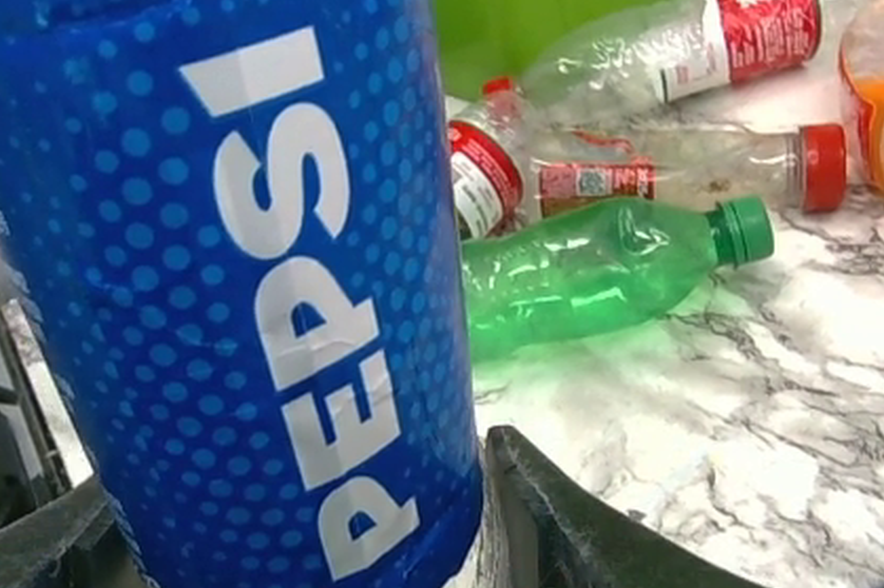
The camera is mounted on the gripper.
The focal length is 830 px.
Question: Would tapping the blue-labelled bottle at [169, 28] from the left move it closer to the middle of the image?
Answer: yes

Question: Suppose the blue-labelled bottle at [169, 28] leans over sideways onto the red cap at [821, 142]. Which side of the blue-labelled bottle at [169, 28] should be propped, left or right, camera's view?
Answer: right

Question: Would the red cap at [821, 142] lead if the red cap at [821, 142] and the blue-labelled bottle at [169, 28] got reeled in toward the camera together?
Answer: no

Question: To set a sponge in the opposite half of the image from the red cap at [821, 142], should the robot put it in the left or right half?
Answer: left

